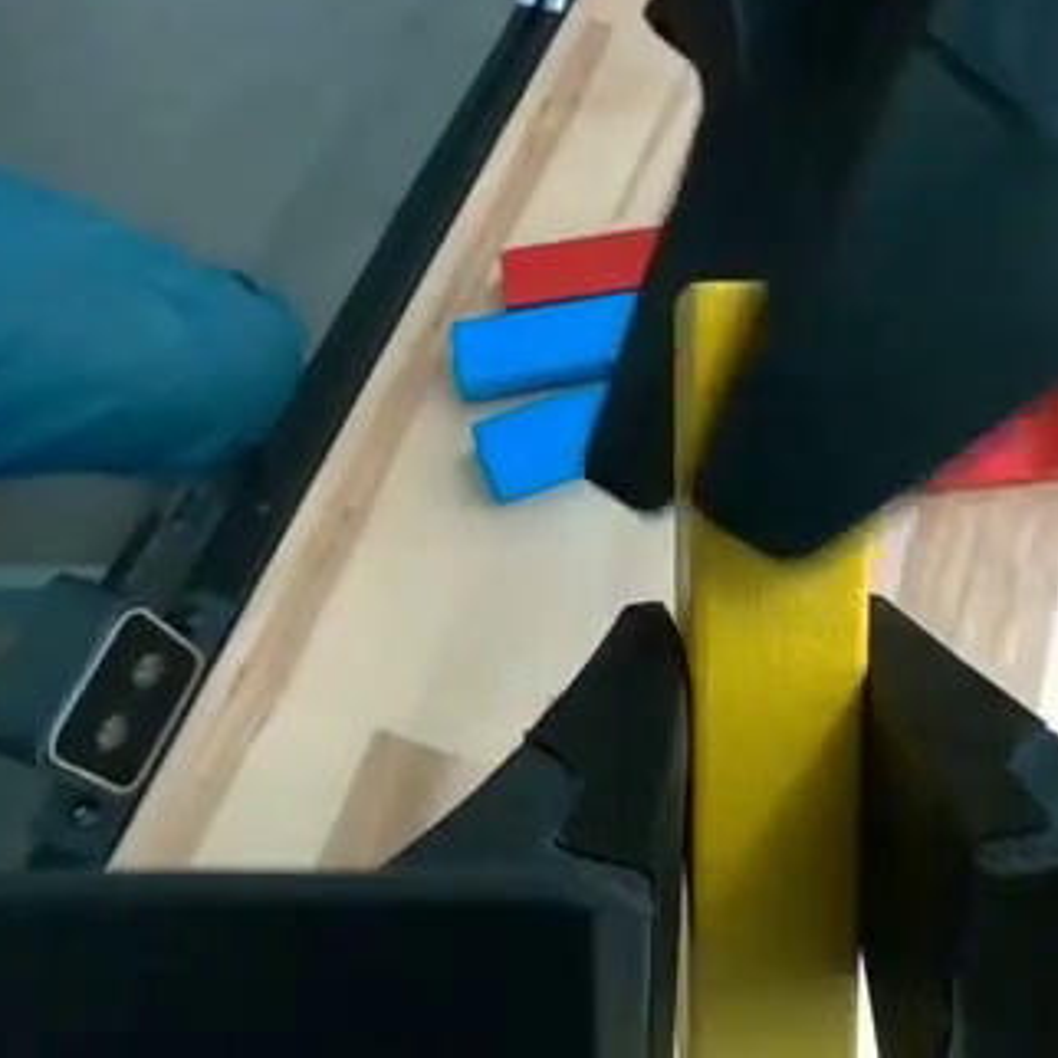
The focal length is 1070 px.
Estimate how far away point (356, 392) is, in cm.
35.6
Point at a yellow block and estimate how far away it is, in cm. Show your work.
Location: (767, 612)
Edge pixels: (691, 670), (862, 670)
Apparent size = 862 − 691 = 171 px
Real size ≈ 1.4 cm
Distance from the camera = focal length × real size / apparent size = 1070 × 1.4 / 171 = 8.8 cm
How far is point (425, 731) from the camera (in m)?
0.304
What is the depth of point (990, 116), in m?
0.073
